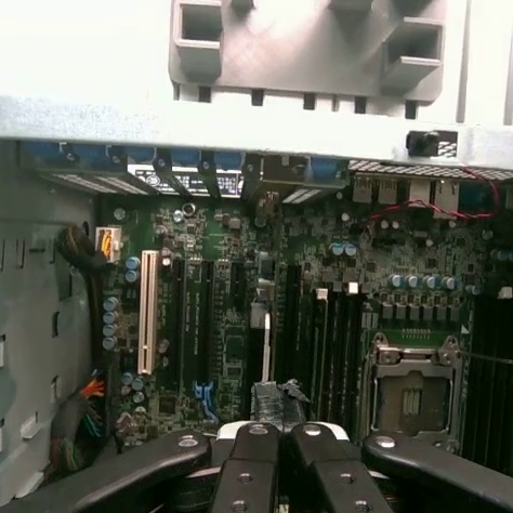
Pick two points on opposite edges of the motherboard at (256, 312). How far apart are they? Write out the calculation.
True size ≈ 27.1 cm
Edges: (104, 311), (472, 315)
Apparent size = sqrt((472 - 104)^2 + (315 - 311)^2) = 368 px
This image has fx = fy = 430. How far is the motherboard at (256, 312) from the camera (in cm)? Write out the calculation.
Distance from the camera = focal length * true size / apparent size = 430 * 27.1 / 368 = 31.7 cm
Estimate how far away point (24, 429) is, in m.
0.212
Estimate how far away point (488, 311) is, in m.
0.319
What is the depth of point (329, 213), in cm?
30.9
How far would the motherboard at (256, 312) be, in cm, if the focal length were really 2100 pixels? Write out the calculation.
Distance from the camera = focal length * true size / apparent size = 2100 * 27.1 / 368 = 154.6 cm
